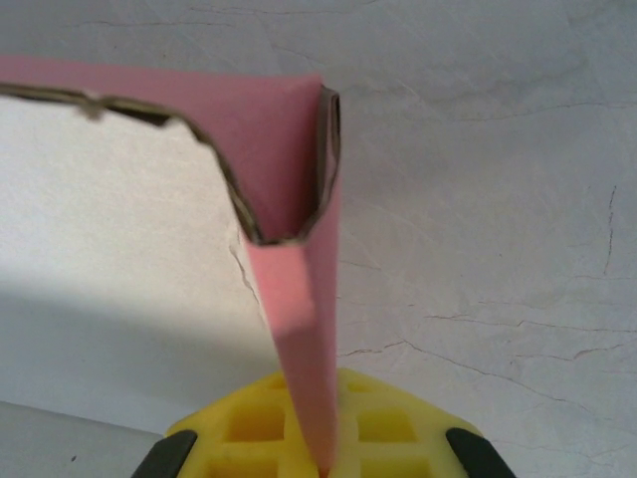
Input: Is the spot at (561, 322) more distant from the camera than 0.1 meters? (yes/no)
Output: yes
Input: How far off is the spot at (508, 173) from whoever took this picture? Use a full sentence.
Output: The spot at (508, 173) lies at roughly 0.195 meters from the camera.
Input: Does the spot at (417, 86) sit beyond the 0.1 meters mark from the camera? (yes/no)
Output: yes
Input: At what distance from the camera does the spot at (144, 202) appear? Use a full sentence.
Output: Judging by eye, the spot at (144, 202) is 0.173 meters from the camera.
Input: What depth does the camera see the spot at (565, 398) at? Use a full sentence.
Output: Judging by eye, the spot at (565, 398) is 0.196 meters from the camera.
Input: Camera-to-spot at (153, 348) range? Use a full sentence.
Output: From where the picture was taken, the spot at (153, 348) is about 0.172 meters away.
